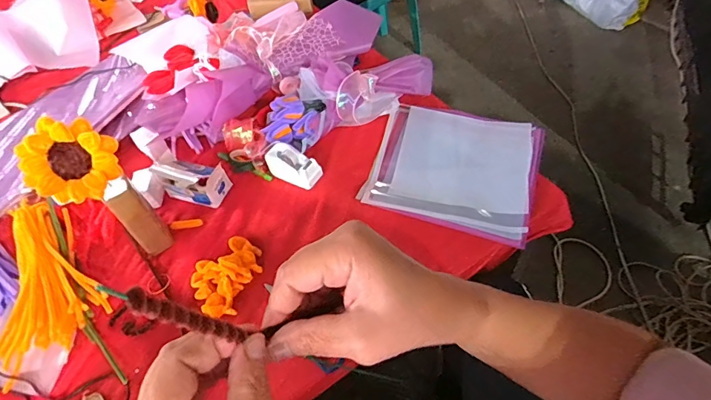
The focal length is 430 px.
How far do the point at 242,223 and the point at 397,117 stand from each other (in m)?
0.376

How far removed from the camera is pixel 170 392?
20.7 centimetres

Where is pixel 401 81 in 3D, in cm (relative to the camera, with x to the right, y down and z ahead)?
(9.9, -25.7, 92.0)

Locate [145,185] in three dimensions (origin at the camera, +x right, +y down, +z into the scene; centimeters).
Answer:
(-38.5, -2.7, 79.6)

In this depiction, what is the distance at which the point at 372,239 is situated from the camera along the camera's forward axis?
0.247m

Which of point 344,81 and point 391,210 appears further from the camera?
point 344,81

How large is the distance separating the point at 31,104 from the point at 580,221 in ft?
4.963

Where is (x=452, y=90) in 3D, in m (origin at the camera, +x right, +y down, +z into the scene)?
(0.426, -0.482, 1.858)

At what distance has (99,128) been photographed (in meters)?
0.956

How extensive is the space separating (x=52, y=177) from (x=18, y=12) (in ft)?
3.223

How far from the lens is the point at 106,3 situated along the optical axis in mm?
1342

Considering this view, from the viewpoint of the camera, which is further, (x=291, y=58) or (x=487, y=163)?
(x=291, y=58)

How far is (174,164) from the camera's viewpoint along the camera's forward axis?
0.792 m

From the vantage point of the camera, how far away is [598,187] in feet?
4.421

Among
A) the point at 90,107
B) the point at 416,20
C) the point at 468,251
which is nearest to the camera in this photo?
the point at 468,251

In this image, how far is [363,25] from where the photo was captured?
0.968 meters

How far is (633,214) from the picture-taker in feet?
4.140

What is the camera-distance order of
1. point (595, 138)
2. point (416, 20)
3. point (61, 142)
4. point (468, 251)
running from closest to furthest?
point (61, 142) < point (468, 251) < point (595, 138) < point (416, 20)

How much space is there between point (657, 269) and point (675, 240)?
0.388 ft

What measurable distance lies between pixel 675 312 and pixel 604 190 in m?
0.429

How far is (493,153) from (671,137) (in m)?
1.006

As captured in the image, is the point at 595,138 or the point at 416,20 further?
the point at 416,20

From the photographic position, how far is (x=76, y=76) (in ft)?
3.597
